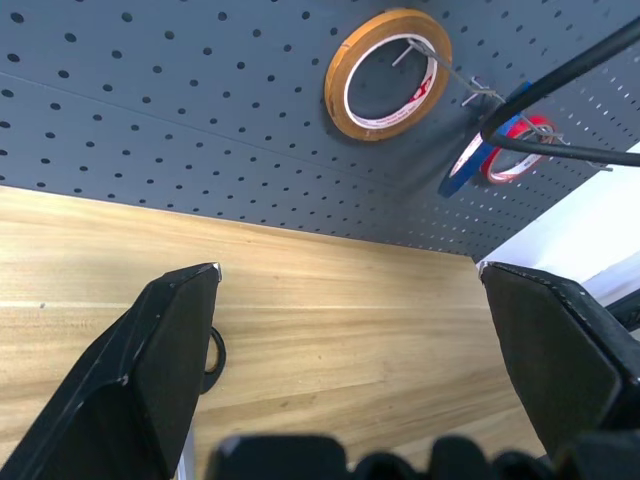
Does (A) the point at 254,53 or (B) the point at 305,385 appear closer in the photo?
(A) the point at 254,53

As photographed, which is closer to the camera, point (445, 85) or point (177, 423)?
point (177, 423)

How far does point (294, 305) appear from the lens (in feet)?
1.197

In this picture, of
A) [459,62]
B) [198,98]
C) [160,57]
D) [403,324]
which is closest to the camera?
[160,57]

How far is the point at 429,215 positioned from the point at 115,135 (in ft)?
1.168

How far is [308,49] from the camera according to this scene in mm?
264

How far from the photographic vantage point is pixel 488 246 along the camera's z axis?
0.619 meters

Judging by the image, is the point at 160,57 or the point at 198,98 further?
the point at 198,98

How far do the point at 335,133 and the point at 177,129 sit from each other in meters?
0.126

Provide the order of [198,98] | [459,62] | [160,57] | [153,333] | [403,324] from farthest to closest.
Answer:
[403,324] → [459,62] → [198,98] → [160,57] → [153,333]

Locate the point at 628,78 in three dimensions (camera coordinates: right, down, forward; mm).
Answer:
(311, -167, 392)

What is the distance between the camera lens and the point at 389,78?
0.300 meters

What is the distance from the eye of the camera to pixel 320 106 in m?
0.304

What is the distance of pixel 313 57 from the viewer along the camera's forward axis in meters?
0.270

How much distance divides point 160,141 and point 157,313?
0.250m

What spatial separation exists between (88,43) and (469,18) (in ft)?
0.823

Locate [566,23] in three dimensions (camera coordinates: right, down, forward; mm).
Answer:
(197, -176, 311)

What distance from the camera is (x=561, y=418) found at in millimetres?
73

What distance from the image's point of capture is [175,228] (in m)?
0.342

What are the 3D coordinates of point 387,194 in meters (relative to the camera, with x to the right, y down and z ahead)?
(0.073, -0.053, 0.427)

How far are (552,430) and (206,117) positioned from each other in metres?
0.275

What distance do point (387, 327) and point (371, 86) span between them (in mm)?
243

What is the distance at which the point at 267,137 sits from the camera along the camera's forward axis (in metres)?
0.315
